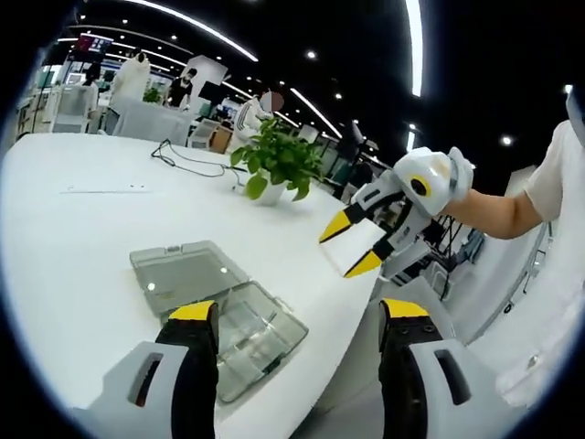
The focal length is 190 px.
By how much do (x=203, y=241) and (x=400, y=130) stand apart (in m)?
4.950

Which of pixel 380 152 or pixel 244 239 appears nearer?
pixel 244 239

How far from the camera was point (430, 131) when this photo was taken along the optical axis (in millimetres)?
3094

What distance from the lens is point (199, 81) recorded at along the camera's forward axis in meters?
3.595

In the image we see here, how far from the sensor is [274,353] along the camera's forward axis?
21.8 cm

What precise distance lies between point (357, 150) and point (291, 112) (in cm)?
426.2

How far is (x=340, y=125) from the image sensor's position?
198.13 inches

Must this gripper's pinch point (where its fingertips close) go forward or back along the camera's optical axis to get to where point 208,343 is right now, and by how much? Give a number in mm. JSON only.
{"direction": "back", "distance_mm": 48}

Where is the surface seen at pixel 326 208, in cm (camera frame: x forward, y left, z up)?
(120.2, -18.9, 6.1)

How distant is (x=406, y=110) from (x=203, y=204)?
165.00 inches

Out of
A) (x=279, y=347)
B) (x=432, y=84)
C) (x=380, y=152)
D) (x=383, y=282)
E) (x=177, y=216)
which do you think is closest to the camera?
(x=279, y=347)

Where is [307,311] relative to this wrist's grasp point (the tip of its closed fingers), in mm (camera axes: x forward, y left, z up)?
(218, -17, -117)

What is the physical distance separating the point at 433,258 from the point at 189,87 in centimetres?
527.9

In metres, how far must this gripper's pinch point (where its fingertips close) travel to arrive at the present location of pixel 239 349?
0.161

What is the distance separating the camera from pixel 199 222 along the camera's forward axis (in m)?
0.413

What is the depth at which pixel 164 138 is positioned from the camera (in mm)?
852

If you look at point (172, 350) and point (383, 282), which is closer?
point (172, 350)

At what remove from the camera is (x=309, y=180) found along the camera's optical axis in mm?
683

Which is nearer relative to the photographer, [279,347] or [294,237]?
[279,347]

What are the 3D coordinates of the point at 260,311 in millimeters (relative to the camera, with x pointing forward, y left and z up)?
(269, 57, -143)

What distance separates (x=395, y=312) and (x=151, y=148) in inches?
39.29

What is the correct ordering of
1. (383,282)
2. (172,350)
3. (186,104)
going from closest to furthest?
(172,350)
(383,282)
(186,104)

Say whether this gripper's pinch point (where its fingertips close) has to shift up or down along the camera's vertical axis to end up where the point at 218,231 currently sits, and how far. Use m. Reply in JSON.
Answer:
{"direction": "up", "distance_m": 0.028}

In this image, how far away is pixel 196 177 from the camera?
0.629 metres

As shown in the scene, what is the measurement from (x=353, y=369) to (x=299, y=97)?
557.2cm

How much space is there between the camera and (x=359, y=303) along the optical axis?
434mm

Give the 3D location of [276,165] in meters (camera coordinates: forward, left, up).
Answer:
(0.643, 0.070, 0.181)
